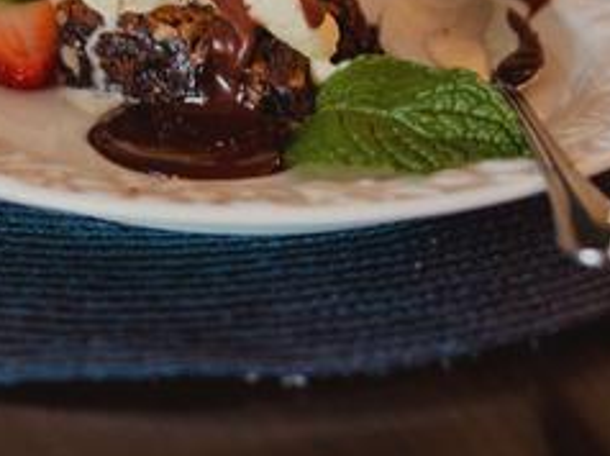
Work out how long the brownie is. That's around 6.9 cm.
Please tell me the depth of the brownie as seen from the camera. Roughly 64.9 cm from the viewpoint.
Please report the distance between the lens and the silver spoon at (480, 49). The silver spoon at (480, 49) sits about 68.4 cm away.
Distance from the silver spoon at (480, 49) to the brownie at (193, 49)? Estimated: 7.5 cm.
